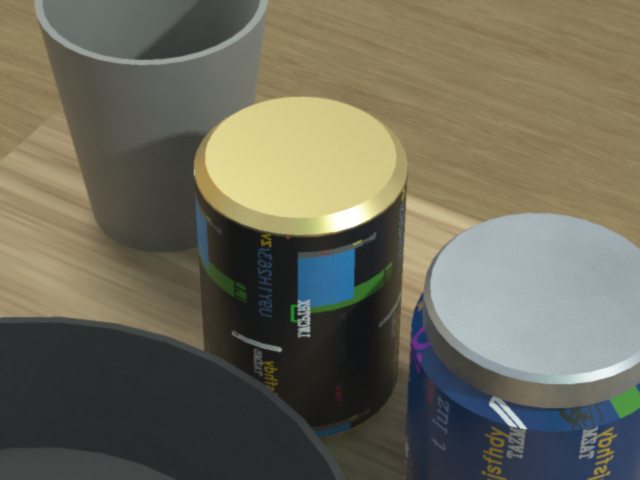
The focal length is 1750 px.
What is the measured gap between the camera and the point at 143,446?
0.638m

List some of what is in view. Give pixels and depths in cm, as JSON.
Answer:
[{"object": "jar", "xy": [527, 355], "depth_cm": 55.1}, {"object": "cup", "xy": [149, 101], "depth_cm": 66.4}]

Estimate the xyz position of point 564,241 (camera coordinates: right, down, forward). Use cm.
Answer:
(8.2, 0.1, 59.1)

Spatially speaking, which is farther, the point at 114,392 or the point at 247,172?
the point at 114,392

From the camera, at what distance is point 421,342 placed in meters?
0.580

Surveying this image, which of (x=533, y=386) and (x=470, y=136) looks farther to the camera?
(x=470, y=136)

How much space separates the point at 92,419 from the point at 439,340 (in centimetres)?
14.8

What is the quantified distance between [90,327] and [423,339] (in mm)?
129

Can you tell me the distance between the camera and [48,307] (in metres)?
0.706

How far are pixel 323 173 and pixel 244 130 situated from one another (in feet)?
0.119

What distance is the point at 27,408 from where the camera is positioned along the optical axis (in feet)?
2.107

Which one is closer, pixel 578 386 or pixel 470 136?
pixel 578 386

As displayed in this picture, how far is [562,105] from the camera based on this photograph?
184.8 cm

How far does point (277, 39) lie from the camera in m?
1.934

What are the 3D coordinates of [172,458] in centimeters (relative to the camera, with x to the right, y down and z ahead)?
(-5.3, 7.9, 63.4)

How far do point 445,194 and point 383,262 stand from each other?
1.138 m

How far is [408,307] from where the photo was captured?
707 millimetres

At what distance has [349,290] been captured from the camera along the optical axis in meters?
0.603
